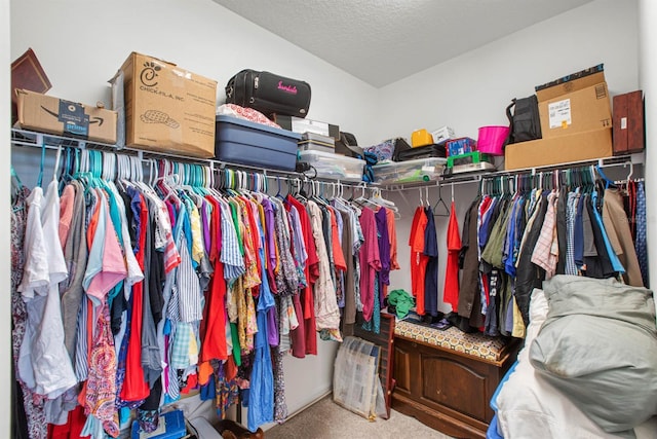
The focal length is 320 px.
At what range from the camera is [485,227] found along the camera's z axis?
7.16 ft

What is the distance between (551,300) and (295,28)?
2360 mm

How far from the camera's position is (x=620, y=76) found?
1968 mm

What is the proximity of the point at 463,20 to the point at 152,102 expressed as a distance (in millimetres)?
2137

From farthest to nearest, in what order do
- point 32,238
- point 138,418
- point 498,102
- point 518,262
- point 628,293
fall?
point 498,102
point 518,262
point 138,418
point 628,293
point 32,238

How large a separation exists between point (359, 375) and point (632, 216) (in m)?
2.09

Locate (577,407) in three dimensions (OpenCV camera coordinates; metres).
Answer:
(0.78, 0.59, 0.99)

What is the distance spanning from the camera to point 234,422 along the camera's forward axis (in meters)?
2.04

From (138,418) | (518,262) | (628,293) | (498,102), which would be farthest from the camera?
(498,102)

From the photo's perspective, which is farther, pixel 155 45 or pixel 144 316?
pixel 155 45

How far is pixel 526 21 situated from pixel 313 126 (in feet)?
5.61

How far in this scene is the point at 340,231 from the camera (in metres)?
2.14

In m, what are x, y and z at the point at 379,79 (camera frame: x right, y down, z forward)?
(0.51, -1.39, 3.14)

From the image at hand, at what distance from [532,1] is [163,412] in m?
3.39

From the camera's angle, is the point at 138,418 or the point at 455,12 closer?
the point at 138,418

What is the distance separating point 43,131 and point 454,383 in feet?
8.86

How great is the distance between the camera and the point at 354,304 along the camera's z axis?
2.18 meters

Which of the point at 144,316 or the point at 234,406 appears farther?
the point at 234,406

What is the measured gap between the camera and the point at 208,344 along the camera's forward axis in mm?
1465

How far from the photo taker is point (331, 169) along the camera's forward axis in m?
2.22

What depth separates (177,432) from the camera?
1650 millimetres

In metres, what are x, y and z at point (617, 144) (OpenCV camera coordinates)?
(1.51, -0.39, 1.65)

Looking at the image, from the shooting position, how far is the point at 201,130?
157 centimetres
